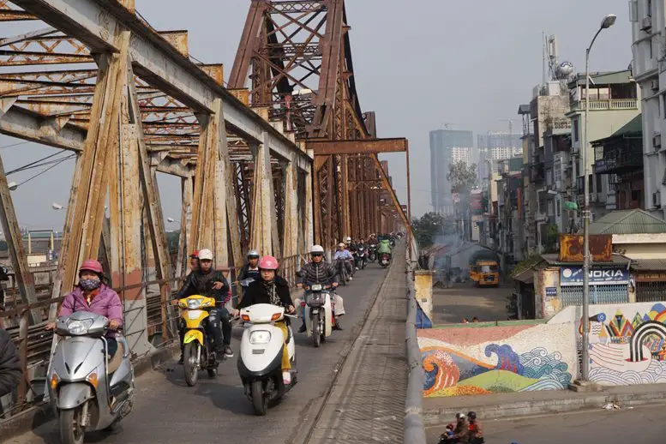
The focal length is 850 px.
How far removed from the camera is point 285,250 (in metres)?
27.5

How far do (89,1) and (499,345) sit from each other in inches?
631

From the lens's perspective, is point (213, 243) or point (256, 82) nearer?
point (213, 243)

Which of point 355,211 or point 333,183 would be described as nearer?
point 333,183

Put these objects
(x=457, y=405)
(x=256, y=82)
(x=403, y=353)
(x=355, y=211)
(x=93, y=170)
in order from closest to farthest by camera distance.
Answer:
1. (x=93, y=170)
2. (x=403, y=353)
3. (x=457, y=405)
4. (x=256, y=82)
5. (x=355, y=211)

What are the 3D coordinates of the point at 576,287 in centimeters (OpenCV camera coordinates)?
(924, 249, 3241)

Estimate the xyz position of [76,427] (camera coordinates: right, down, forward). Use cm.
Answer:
(-191, 153, 638)

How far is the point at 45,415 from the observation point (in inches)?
300

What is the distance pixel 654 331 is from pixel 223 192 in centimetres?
1369

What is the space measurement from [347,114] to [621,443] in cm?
3112

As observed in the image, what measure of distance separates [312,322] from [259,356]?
562cm

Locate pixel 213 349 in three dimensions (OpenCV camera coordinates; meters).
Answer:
(-1.40, 1.50, 10.08)

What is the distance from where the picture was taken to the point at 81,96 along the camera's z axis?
16688 millimetres

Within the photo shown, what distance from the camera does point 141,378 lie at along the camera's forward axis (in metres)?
10.2

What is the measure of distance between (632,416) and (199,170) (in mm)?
14174

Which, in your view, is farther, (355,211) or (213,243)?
(355,211)

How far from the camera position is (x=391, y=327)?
16.5 m

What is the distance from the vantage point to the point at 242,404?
8.61m

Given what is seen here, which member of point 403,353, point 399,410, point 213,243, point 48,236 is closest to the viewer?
point 399,410

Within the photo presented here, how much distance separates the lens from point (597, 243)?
3300 centimetres

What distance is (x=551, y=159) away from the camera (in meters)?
65.4

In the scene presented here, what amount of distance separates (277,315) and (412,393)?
1507mm

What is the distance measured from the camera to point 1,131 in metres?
16.7
